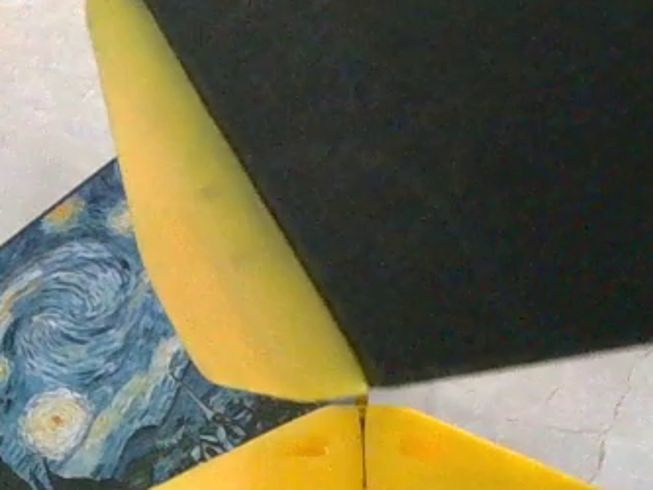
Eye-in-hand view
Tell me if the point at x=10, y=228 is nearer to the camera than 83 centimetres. yes
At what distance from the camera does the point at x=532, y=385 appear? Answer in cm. 35 centimetres.
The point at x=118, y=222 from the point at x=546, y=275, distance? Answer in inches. Roughly 11 inches in a straight line.
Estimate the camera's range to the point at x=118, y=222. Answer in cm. That's 30 centimetres.
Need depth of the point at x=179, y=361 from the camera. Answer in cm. That's 28 centimetres.
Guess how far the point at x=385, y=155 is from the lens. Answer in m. I'd say 0.04 metres.
